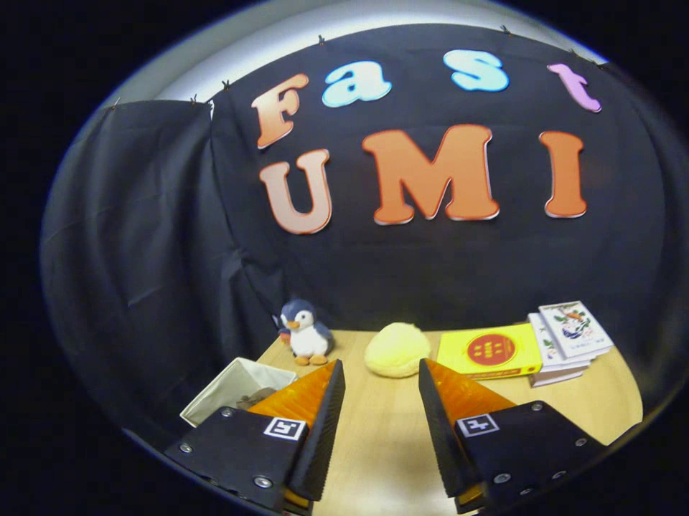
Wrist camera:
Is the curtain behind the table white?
No, it's black.

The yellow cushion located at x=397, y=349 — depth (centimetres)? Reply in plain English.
49.8 centimeters, roughly.

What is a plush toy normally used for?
Playing or cuddling

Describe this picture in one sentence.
A two-fingered gripper faces a wooden table holding a plush penguin, a soft yellow object, a white box and some books or boxes, with colorful letters on a black curtain behind.

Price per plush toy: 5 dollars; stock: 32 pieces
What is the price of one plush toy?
One plush toy costs 5 dollars.

